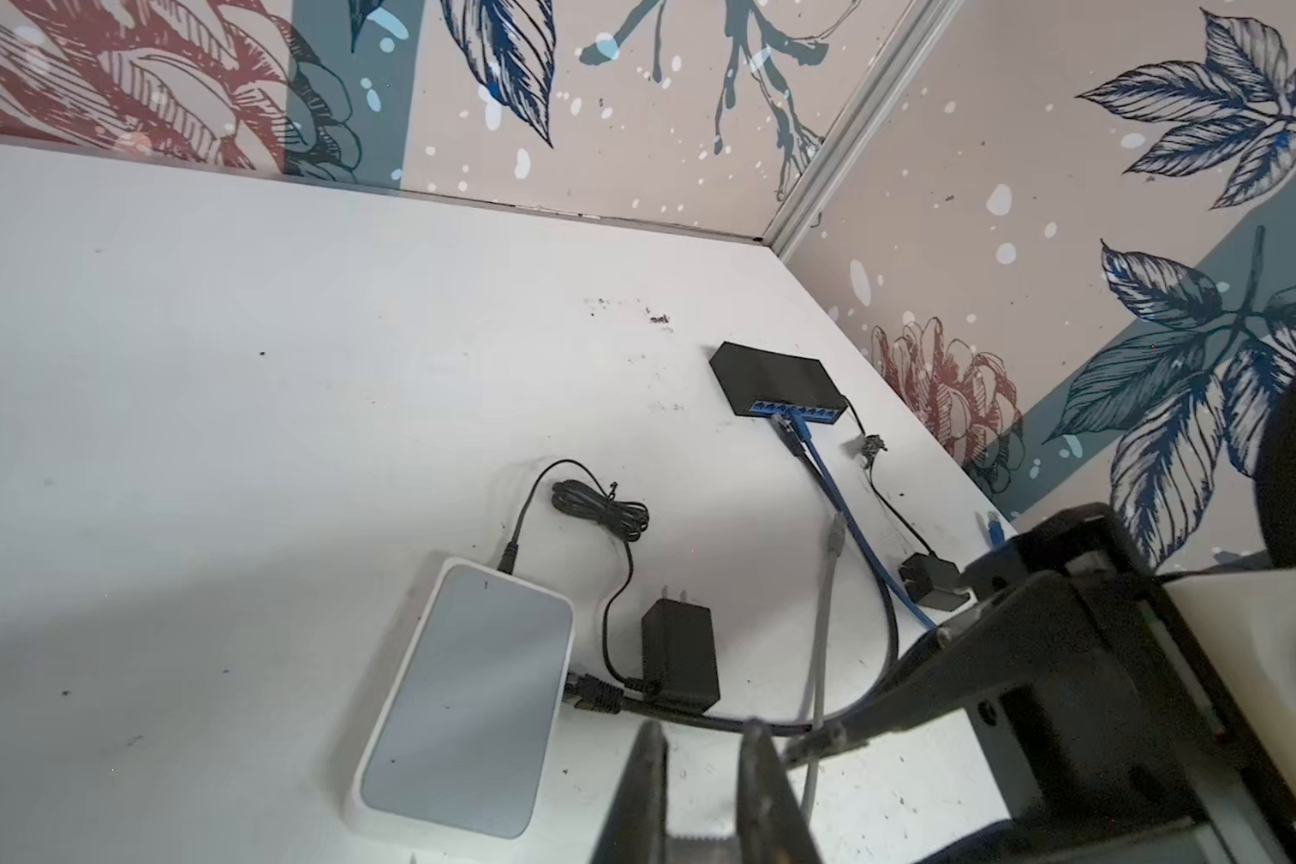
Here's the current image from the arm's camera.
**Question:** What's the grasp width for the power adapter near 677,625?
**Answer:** 3.9 cm

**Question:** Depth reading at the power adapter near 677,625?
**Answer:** 31.8 cm

